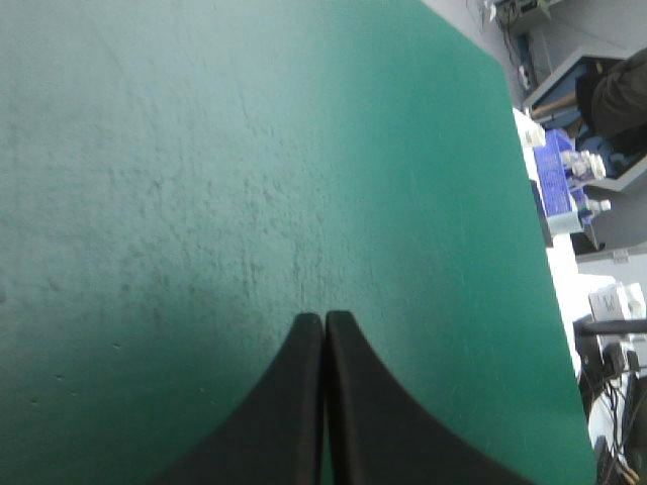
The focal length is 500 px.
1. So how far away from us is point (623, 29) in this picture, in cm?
about 532.2 cm
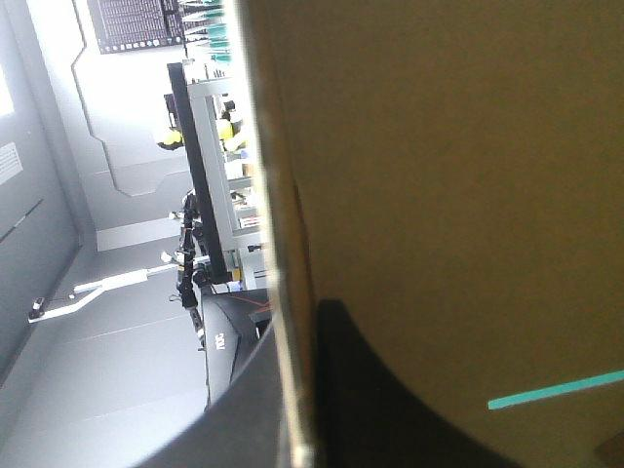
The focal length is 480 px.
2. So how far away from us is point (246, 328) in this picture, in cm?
about 115.8 cm
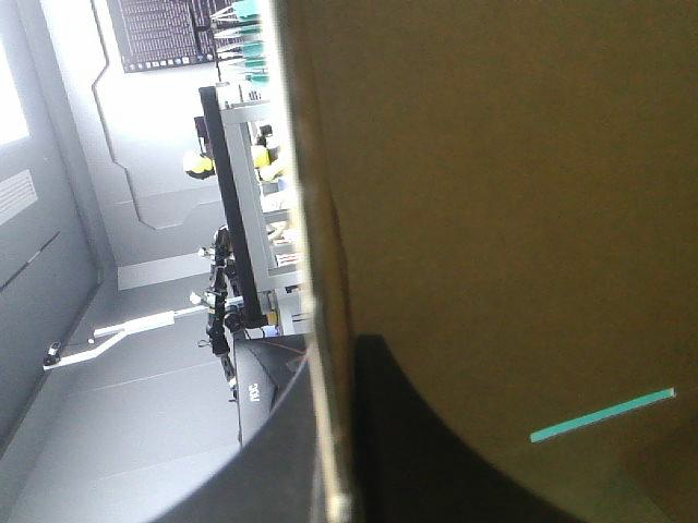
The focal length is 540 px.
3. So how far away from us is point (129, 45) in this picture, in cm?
about 381.8 cm
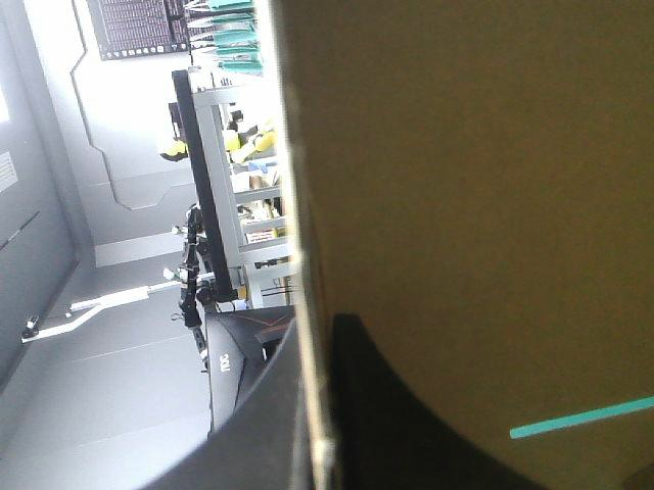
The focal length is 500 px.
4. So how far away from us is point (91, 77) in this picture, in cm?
about 367.5 cm
